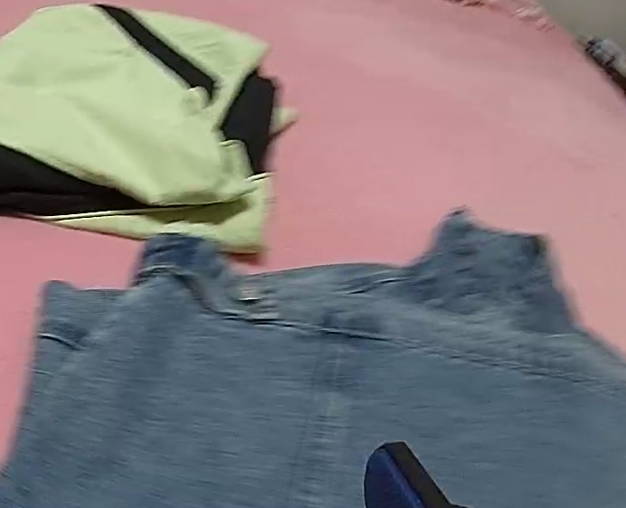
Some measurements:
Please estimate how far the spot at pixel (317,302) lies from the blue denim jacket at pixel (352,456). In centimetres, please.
The direct distance between the spot at pixel (317,302) and the blue denim jacket at pixel (352,456) works out to 11.3 centimeters.
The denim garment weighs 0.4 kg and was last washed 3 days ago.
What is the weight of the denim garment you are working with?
The denim garment weighs 0.4 kg.
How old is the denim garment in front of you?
I can't tell its age from the photo.
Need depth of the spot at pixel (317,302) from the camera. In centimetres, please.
In this image, the depth of the spot at pixel (317,302) is roughly 35.0 centimeters.
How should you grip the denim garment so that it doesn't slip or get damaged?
Firmly by the fabric, without yanking
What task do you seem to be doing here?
I seem to be handling clothes laid out on a pink surface, probably to fold them.
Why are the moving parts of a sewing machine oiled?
Oil reduces friction and wear so that the parts move smoothly.
